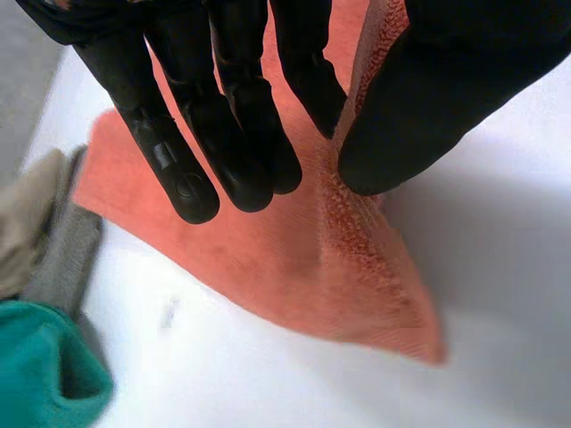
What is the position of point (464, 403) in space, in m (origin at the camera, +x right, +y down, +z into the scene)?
(0.077, 0.081, 0.151)

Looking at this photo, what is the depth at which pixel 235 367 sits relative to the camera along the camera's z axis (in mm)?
218

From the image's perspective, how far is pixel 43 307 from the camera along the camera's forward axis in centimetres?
32.3

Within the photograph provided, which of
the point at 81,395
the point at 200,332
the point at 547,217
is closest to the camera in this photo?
the point at 547,217

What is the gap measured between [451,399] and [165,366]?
19.4 centimetres

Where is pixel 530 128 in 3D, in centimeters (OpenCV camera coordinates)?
(11.5, -4.2, 16.4)

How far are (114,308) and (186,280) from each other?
101 millimetres

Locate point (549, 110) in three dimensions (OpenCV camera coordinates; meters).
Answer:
(0.123, -0.050, 0.162)

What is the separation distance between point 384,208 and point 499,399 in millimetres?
99

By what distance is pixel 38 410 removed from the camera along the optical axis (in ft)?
0.91

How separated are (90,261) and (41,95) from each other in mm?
473

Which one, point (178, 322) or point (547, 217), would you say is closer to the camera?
point (547, 217)

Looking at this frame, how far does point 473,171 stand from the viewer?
0.17 m

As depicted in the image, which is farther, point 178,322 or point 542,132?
point 178,322

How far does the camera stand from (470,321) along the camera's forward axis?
156 mm

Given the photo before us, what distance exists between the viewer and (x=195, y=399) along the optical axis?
0.23 meters

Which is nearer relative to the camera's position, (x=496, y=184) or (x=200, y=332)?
(x=496, y=184)

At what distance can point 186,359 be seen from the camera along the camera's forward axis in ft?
0.80

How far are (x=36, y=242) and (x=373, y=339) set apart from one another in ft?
1.33

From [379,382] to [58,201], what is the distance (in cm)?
42.1

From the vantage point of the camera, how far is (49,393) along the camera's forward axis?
26.8 centimetres

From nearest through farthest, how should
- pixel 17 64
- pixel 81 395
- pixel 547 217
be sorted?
pixel 547 217 < pixel 81 395 < pixel 17 64

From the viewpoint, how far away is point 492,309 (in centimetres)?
15.4
